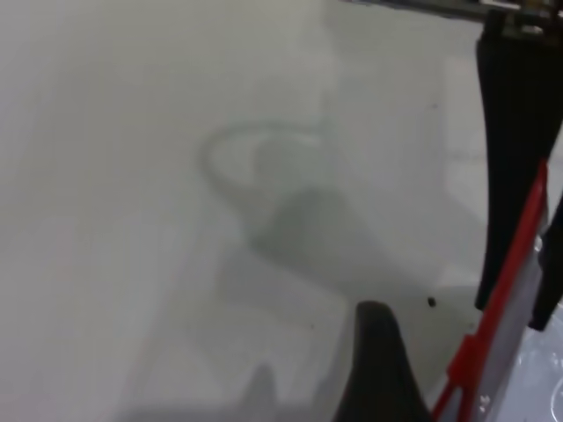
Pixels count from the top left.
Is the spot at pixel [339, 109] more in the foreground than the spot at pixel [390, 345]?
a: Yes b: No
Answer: b
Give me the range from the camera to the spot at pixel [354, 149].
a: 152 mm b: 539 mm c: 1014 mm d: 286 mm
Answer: d
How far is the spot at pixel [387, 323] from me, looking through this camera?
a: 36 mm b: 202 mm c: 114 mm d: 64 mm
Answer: c
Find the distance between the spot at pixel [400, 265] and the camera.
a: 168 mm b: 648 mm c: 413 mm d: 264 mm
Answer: d
